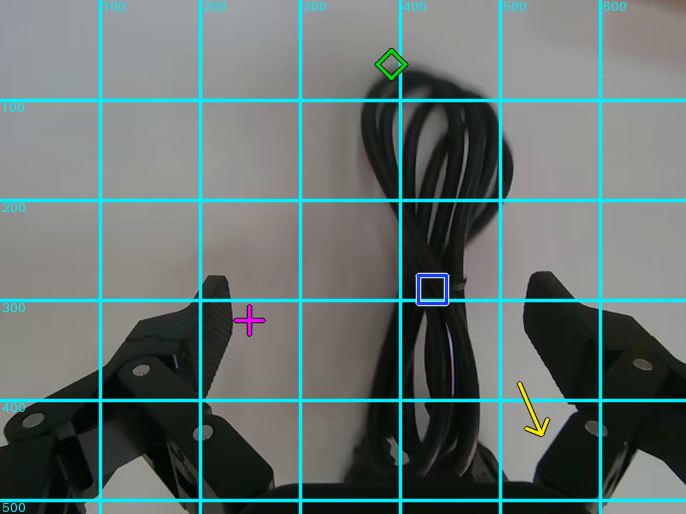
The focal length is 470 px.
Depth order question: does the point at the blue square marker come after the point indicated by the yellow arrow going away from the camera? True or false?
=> False
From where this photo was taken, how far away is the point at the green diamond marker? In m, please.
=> 0.203 meters
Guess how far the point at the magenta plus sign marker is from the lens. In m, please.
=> 0.191 meters
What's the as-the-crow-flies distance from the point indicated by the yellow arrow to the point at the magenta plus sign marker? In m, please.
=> 0.143 meters
